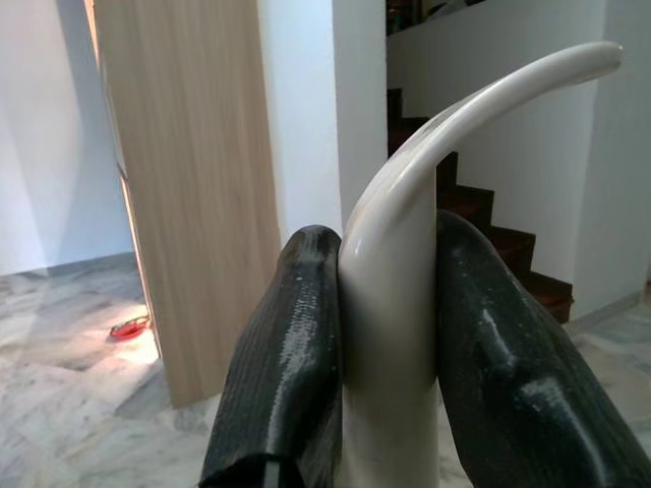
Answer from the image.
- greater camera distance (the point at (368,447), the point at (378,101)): The point at (378,101).
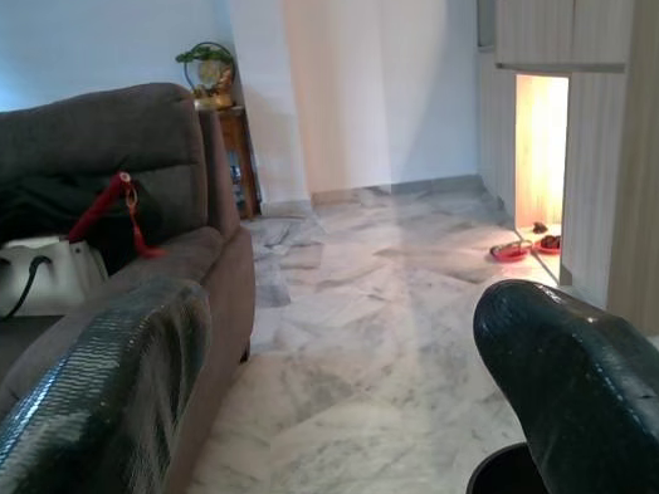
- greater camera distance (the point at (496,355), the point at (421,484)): The point at (421,484).
